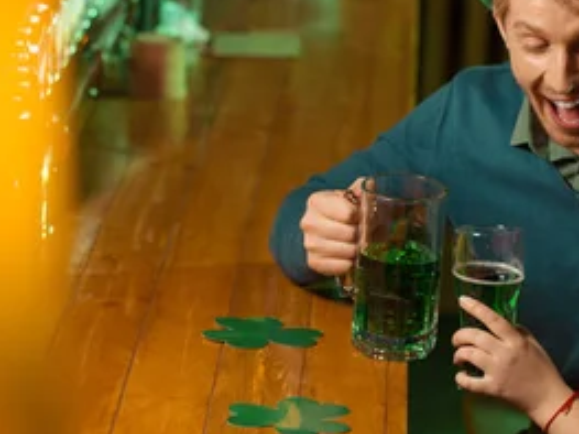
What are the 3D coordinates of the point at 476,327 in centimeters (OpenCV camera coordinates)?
(23, 14, 237)

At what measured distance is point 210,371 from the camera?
95.1 inches

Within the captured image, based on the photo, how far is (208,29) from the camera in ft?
14.1

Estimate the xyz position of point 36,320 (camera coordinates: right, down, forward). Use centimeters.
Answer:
(-34, 14, 259)

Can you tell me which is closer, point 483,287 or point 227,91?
point 483,287

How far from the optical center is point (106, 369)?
2.42m

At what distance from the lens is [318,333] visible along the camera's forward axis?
2.54 meters

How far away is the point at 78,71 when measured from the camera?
3.52 meters

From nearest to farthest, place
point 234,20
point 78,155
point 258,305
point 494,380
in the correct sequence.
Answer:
point 494,380, point 258,305, point 78,155, point 234,20

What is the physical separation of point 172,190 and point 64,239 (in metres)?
0.30

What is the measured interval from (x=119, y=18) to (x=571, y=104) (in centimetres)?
153

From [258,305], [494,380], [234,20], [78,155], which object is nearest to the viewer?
[494,380]

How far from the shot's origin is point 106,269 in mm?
2795

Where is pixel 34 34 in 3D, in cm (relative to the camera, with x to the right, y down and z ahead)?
(-39, -28, 293)

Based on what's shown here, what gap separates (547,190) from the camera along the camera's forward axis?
2.74m

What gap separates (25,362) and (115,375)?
5.0 inches

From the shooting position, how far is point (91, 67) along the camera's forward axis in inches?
145

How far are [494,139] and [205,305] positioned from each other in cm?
50

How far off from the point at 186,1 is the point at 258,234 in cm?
152

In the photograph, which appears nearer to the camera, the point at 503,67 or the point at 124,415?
the point at 124,415

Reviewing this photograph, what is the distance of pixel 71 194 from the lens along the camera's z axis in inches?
124

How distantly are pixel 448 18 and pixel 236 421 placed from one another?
3601mm

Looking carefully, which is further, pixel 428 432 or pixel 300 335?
pixel 428 432
